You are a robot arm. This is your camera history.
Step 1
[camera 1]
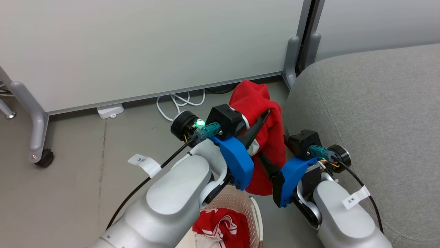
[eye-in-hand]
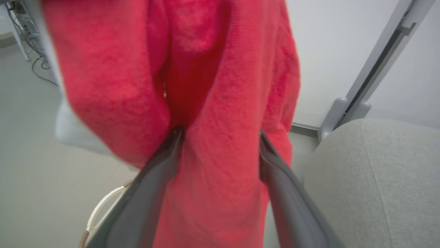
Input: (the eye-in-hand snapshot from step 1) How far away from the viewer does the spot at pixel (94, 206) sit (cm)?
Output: 53.3 centimeters
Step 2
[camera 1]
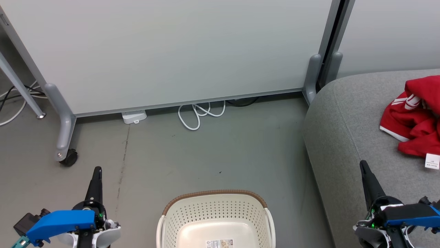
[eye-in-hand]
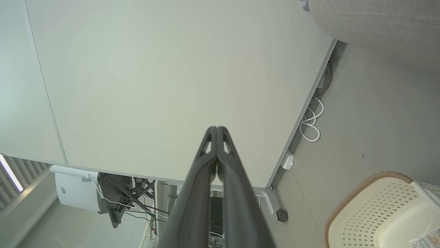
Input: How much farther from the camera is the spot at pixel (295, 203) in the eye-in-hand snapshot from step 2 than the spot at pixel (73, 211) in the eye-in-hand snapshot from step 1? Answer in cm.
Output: 31.5 centimeters
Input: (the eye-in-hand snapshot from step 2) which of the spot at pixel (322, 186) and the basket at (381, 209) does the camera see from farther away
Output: the spot at pixel (322, 186)
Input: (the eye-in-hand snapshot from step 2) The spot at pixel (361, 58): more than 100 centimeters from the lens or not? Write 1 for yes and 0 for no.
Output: 0
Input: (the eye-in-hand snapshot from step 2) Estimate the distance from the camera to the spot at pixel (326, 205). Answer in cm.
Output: 63.3 centimeters
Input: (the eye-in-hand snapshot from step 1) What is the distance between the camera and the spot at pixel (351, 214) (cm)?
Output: 25.0 centimeters
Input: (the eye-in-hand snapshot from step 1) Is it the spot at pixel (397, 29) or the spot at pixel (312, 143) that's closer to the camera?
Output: the spot at pixel (397, 29)
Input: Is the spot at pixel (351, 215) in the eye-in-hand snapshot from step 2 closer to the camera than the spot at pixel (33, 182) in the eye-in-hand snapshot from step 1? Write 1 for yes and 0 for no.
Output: 1
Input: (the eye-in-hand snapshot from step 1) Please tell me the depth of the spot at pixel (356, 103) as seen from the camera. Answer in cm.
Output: 59.4 centimeters
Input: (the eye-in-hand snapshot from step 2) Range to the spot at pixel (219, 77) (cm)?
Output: 68.6 centimeters
